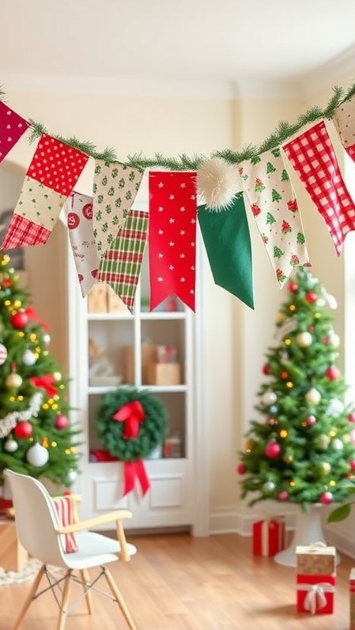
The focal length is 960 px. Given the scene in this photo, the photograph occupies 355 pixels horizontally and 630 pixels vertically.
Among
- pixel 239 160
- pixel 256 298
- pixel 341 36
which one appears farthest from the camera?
pixel 256 298

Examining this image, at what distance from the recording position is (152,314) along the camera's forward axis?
20.0 feet

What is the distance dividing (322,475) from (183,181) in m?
2.55

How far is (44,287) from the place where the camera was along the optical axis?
699cm

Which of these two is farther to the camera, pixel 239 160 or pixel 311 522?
pixel 311 522

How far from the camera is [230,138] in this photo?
6.12 meters

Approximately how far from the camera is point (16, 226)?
3160mm

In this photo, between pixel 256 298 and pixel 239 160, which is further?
pixel 256 298

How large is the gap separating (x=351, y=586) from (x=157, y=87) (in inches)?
128

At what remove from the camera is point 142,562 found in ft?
18.1

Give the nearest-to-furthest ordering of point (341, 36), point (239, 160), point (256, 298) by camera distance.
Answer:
point (239, 160)
point (341, 36)
point (256, 298)

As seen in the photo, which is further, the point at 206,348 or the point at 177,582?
the point at 206,348

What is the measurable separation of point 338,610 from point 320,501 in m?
0.77

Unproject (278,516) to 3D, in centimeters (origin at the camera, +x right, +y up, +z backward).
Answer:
(59, -118, -567)

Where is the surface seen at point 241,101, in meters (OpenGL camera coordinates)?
(0.40, 1.35, -6.04)

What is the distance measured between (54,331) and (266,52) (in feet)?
8.75

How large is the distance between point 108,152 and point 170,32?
79.0 inches

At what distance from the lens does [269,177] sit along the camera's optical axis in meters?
3.12

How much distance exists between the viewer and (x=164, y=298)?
3154mm

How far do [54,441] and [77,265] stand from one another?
88.7 inches

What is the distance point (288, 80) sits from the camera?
19.6 ft

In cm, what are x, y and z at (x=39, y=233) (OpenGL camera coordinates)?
(-46, 27, -318)

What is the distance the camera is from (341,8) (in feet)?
14.6
